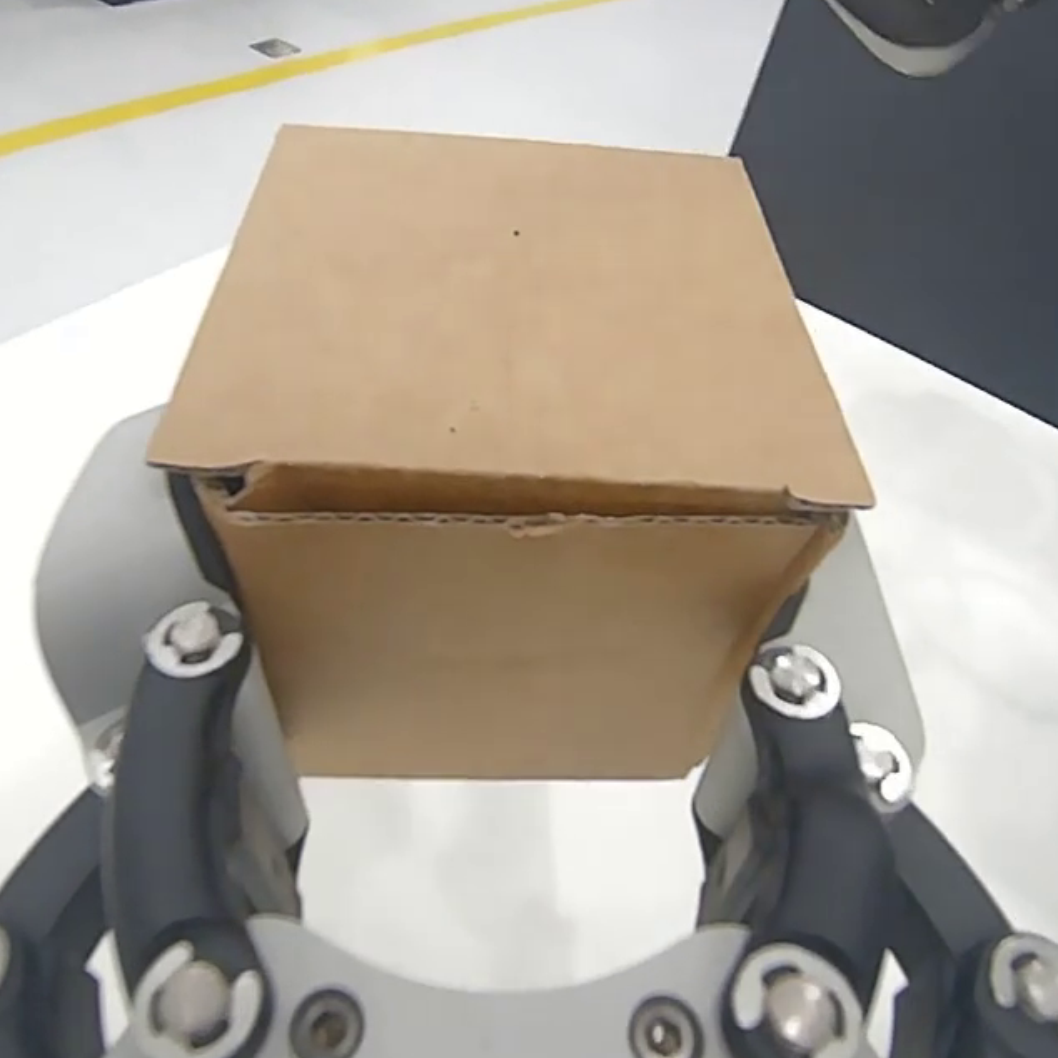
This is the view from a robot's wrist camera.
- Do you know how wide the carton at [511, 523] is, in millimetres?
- 83 millimeters
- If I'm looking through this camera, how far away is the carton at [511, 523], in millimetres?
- 92 millimeters
